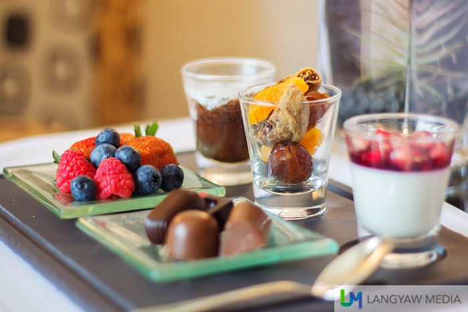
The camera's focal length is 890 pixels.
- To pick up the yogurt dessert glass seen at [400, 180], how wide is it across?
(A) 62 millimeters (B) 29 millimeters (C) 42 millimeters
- C
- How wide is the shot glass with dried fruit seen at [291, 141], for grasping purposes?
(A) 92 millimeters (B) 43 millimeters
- B
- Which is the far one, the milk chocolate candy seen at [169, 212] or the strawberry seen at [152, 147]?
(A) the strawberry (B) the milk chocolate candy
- A
